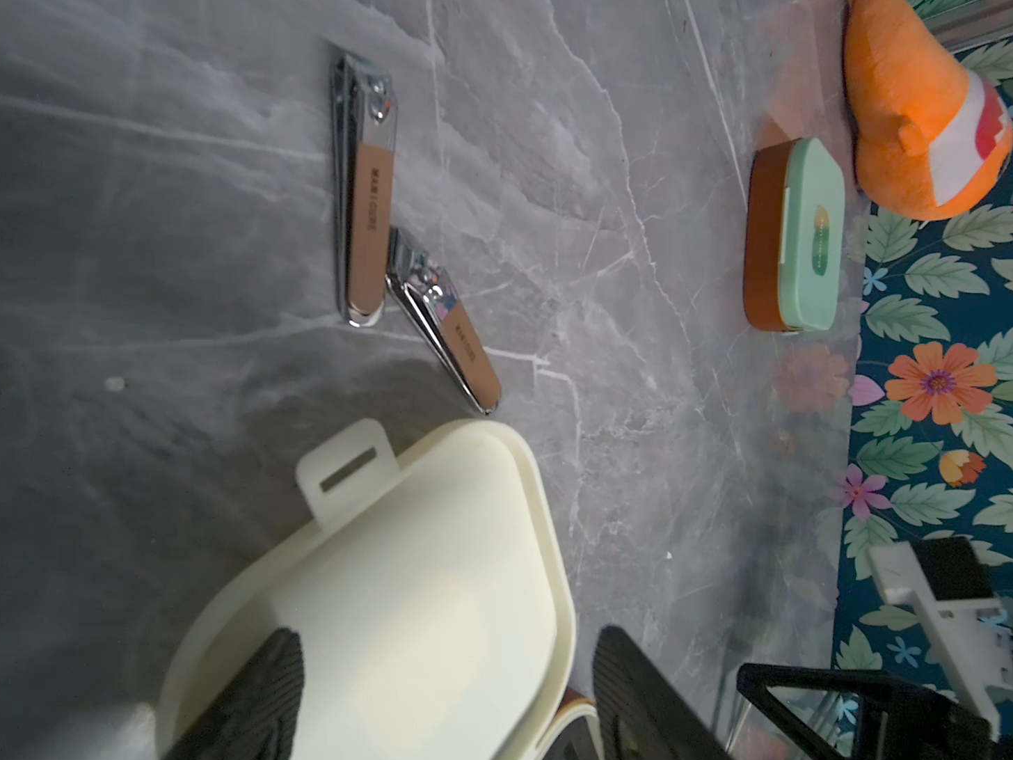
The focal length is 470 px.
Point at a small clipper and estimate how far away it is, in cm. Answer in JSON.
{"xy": [417, 277], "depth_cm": 12.3}
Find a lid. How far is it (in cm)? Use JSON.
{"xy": [815, 184], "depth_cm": 29.0}
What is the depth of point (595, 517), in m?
0.198
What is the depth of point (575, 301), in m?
0.180
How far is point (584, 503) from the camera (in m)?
0.192
